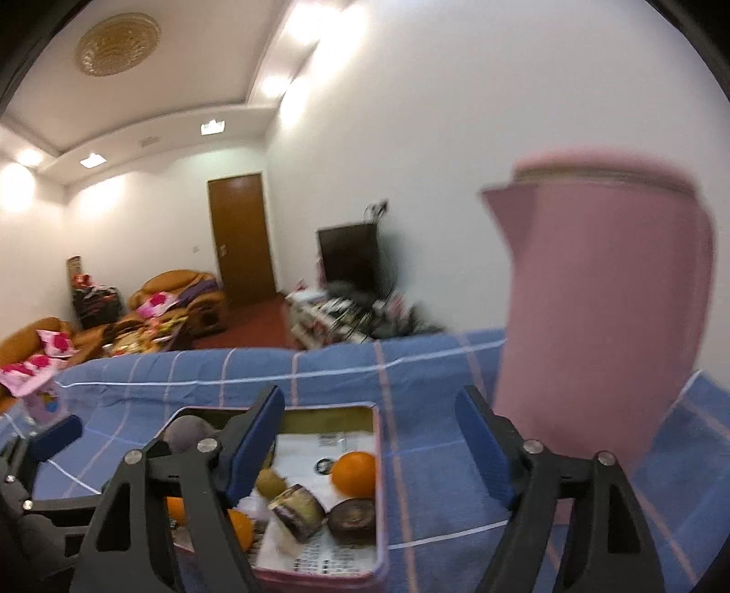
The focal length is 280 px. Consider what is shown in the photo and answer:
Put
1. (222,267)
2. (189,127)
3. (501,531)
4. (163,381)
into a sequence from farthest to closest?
(222,267), (189,127), (163,381), (501,531)

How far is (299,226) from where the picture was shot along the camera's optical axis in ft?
9.61

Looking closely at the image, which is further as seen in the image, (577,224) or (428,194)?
(428,194)

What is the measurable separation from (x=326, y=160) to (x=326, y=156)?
44 mm

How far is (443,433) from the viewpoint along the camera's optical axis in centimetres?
23.0

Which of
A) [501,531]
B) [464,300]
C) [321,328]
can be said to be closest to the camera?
[501,531]

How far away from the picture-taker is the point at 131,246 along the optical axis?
2951mm

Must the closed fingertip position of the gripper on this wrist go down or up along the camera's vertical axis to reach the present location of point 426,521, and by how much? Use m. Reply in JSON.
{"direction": "down", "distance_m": 0.104}

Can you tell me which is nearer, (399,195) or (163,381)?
(163,381)

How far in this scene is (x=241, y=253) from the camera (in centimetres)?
394.1

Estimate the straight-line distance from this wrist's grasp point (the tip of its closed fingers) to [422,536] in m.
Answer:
0.11

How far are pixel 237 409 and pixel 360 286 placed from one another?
150.7 centimetres

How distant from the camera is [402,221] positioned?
1.45 m

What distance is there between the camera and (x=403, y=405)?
248 millimetres

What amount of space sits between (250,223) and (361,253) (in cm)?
313.1

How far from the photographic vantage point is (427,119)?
1.06 metres

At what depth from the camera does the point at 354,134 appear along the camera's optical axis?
1.60 meters

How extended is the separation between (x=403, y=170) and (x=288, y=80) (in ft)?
8.03

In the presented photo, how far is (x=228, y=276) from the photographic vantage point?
389.8cm

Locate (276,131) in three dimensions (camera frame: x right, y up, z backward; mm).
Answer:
(-1240, 2478, -3055)

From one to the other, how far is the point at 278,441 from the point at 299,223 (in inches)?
116.82

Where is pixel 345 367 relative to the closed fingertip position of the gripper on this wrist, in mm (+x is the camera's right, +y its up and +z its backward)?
(-24, -16, -146)

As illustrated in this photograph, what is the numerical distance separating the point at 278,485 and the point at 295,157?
3.10m

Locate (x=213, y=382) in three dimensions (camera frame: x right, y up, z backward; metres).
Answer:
(-0.176, -0.077, -0.279)

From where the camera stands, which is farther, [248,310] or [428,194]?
[248,310]

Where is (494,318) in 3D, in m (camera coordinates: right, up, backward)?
(0.527, -0.015, -1.089)

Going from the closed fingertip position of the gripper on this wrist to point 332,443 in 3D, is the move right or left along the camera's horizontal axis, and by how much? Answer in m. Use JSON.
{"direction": "left", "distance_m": 0.033}
